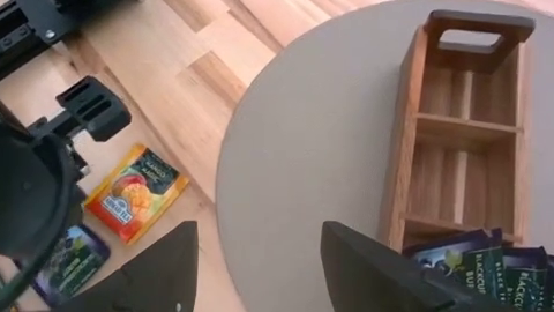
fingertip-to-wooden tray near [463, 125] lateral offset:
15.5 centimeters right
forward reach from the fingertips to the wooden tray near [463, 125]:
16.1 centimeters
